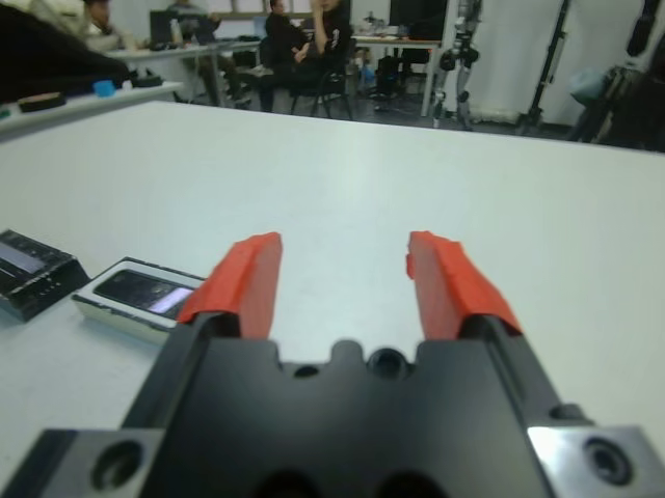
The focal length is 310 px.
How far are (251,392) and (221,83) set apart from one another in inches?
143.11

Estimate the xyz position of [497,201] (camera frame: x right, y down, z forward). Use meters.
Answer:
(0.181, -0.079, 0.364)

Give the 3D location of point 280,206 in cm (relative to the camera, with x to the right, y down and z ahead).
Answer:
(-7.2, -7.1, 35.7)

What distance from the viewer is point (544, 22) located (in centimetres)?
252.6

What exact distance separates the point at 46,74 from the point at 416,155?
3.767 feet

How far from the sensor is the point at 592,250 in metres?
0.284

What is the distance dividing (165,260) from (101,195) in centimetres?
20.1

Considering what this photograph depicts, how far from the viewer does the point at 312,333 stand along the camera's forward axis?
0.208 m

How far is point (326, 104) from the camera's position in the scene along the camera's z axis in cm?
268.4

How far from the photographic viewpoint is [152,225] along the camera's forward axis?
1.069 feet

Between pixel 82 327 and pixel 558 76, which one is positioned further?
pixel 558 76

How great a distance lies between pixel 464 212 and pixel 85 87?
1.281m

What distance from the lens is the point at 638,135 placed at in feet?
4.312

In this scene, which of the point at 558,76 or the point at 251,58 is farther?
the point at 251,58

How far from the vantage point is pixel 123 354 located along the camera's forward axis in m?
0.196

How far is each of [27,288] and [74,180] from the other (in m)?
0.298

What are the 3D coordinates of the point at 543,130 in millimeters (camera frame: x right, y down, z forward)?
(1750, -1206, 2682)

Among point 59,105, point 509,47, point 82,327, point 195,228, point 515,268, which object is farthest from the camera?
point 509,47

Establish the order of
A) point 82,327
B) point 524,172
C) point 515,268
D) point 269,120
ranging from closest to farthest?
point 82,327 < point 515,268 < point 524,172 < point 269,120

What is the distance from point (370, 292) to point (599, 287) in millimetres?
181

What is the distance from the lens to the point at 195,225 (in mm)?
325

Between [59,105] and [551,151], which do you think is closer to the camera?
[551,151]

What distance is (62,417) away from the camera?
163 millimetres
